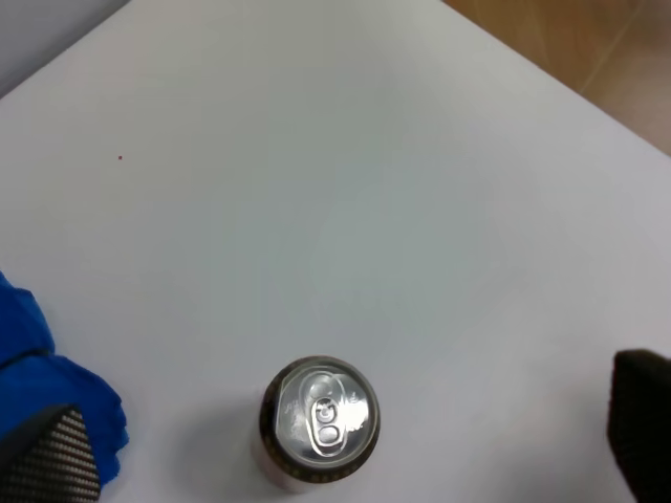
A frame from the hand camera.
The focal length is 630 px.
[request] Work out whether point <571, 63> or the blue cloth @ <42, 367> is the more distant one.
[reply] point <571, 63>
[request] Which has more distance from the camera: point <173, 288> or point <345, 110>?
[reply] point <345, 110>
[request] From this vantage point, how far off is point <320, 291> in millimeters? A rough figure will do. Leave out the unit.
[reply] 488
